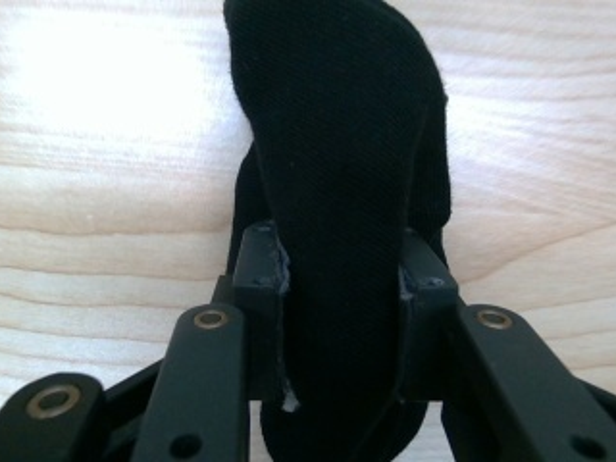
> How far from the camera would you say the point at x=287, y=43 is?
about 69 mm
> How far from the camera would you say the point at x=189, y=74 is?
about 123 mm
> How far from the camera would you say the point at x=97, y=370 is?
about 127 mm
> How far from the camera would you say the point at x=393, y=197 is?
about 76 mm
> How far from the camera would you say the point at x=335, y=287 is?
about 80 mm
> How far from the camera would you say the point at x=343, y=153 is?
about 73 mm
